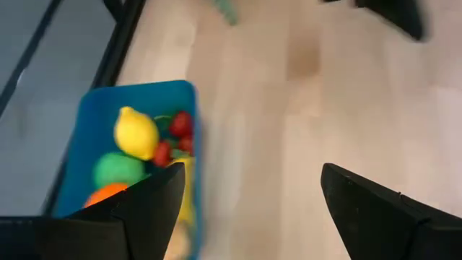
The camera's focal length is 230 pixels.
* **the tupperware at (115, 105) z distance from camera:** 0.268 metres.
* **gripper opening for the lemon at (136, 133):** 0.049 metres.
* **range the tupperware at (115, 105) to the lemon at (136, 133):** 0.051 metres.
